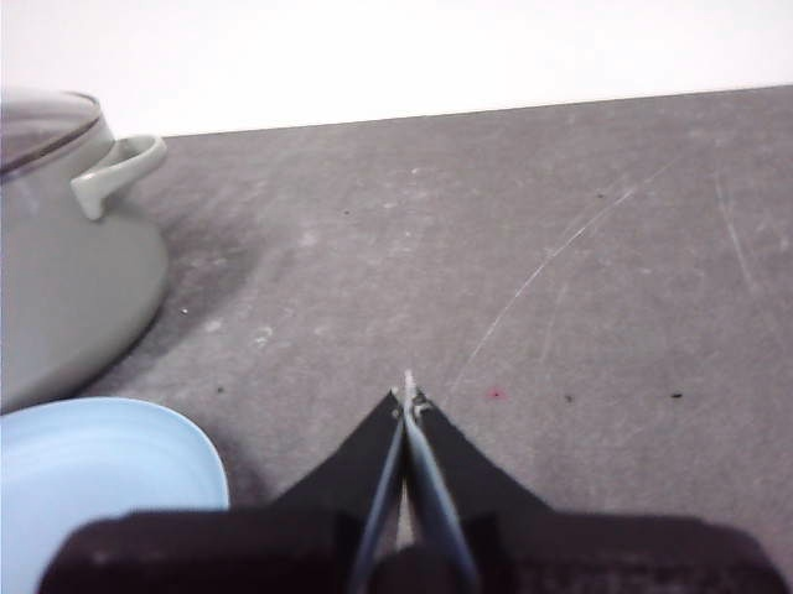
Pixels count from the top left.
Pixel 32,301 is 2.9 in above the table.
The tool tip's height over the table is 4.7 in.
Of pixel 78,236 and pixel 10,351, pixel 78,236 is higher.
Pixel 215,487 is 0.7 in above the table.
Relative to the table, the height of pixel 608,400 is 0.0 in.
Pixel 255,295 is 0.0 in above the table.
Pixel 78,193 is 4.5 in above the table.
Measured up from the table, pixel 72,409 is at 0.9 in.
